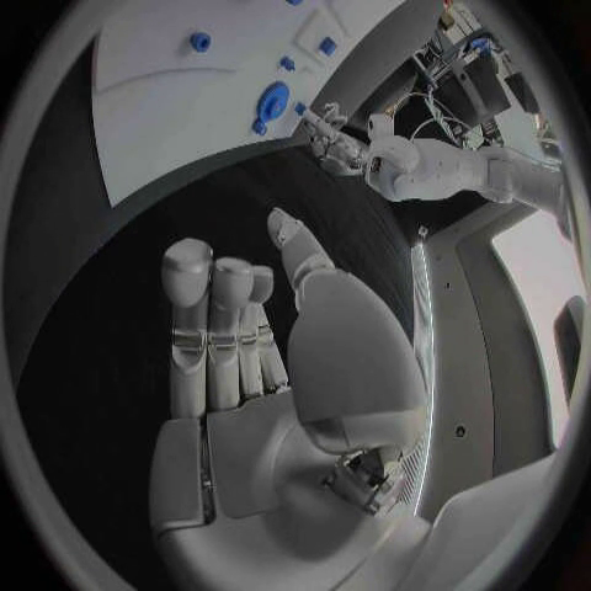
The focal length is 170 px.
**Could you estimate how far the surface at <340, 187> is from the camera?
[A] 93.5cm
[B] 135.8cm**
[B] 135.8cm

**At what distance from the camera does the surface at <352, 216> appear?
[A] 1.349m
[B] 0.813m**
[A] 1.349m

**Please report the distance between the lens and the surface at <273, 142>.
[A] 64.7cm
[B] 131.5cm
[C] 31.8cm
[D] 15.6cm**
[C] 31.8cm

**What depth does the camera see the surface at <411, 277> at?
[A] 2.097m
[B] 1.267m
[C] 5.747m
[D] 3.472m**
[A] 2.097m

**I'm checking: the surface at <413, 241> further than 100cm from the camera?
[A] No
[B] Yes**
[B] Yes

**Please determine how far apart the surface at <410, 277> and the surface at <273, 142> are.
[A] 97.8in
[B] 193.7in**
[A] 97.8in

